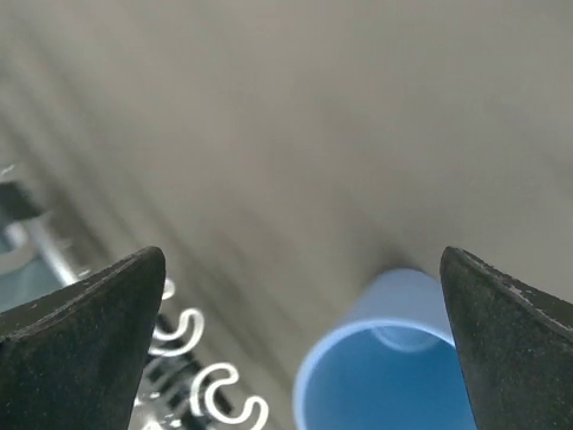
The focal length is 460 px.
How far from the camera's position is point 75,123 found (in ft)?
1.219

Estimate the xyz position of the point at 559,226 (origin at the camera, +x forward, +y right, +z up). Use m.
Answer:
(0.281, 0.172, -0.007)

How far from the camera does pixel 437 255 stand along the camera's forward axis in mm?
306

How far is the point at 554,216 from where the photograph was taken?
0.923 ft

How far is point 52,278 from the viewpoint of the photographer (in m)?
0.324

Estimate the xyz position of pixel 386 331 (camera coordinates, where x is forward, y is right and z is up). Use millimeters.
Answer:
(311, 68, -78)

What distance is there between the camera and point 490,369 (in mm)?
107

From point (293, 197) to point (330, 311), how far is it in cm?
8.5

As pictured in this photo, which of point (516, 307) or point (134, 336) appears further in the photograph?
point (134, 336)

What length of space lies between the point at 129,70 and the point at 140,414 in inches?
9.81

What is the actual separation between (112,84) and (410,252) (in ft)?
0.836

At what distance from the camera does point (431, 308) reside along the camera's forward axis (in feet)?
0.665

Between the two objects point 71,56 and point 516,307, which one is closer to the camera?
point 516,307

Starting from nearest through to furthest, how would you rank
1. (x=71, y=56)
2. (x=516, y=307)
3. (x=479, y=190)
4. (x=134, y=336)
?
1. (x=516, y=307)
2. (x=134, y=336)
3. (x=479, y=190)
4. (x=71, y=56)

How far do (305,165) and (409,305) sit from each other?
0.473 ft

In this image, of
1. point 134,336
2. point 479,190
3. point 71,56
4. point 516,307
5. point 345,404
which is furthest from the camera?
point 71,56

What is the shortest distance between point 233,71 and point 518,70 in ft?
0.622

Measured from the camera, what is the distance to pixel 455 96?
28.8 centimetres

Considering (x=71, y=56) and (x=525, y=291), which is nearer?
(x=525, y=291)

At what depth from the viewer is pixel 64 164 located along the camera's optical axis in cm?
38.0

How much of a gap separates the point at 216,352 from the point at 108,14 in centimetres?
27.1

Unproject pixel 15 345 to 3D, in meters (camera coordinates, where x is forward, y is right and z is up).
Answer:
(0.077, -0.043, -0.021)

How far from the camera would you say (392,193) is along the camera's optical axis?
1.011 feet
